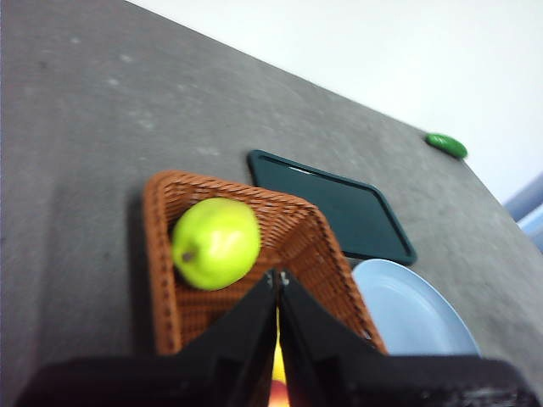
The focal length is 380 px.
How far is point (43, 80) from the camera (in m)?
0.421
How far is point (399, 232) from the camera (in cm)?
61.6
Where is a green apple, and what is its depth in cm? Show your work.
Position in the image: (215, 236)
Edge pixels: (215, 197), (215, 289)
Apparent size = 289 - 197 = 92 px
Physical size ~ 7.4 cm
Distance = focal length * physical size / apparent size = 380 * 7.4 / 92 = 30.6 cm
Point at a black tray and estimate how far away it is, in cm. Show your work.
Position in the image: (365, 224)
Edge pixels: (276, 155), (412, 262)
Apparent size = sqrt((412 - 276)**2 + (262 - 155)**2) = 173 px
Physical size ~ 25.9 cm
Distance = focal length * physical size / apparent size = 380 * 25.9 / 173 = 56.9 cm
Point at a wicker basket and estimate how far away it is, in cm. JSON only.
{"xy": [299, 239], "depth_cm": 41.7}
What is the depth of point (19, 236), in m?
0.294
